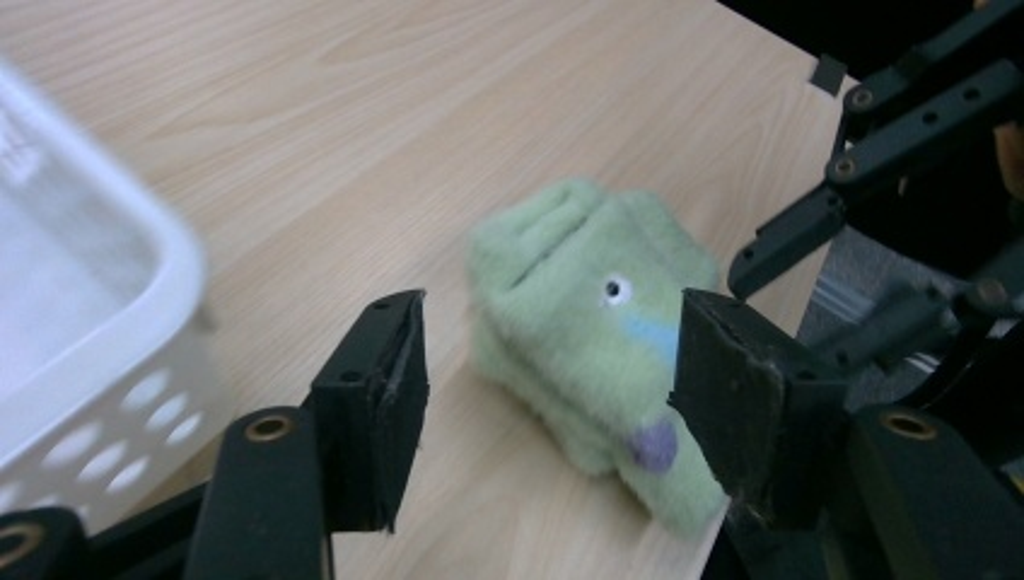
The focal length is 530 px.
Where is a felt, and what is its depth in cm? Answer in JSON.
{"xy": [585, 264], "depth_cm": 15.8}
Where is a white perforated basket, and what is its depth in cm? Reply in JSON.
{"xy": [88, 356], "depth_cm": 8.2}
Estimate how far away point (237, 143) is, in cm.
21.6
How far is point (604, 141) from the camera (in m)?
0.27
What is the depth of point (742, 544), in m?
0.26
